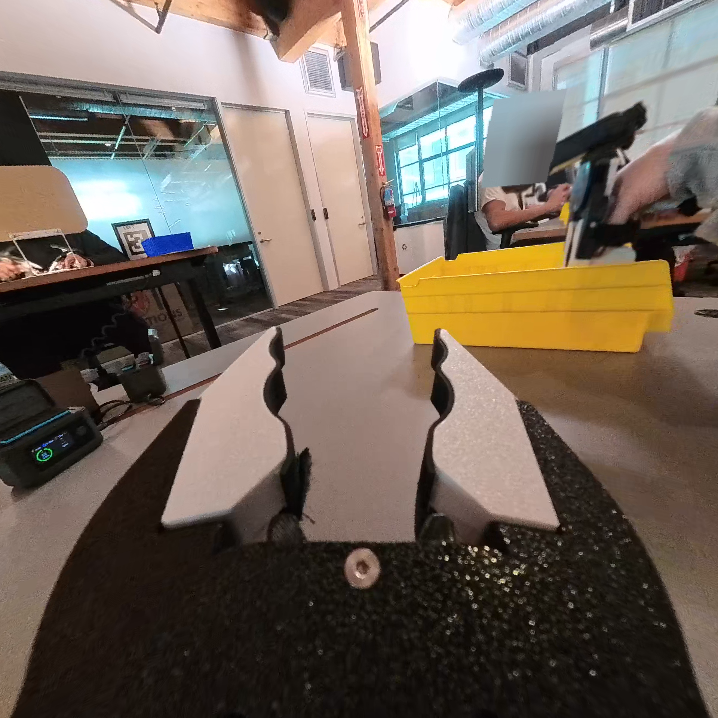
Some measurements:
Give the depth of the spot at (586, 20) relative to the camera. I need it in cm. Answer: 437.8 cm
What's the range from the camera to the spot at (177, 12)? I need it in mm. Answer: 3012 mm
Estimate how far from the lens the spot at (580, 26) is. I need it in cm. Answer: 445.0 cm
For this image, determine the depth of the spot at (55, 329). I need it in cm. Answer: 134.2 cm
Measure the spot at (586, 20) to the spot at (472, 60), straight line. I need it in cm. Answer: 190.3 cm
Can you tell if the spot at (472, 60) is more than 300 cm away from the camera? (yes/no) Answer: yes
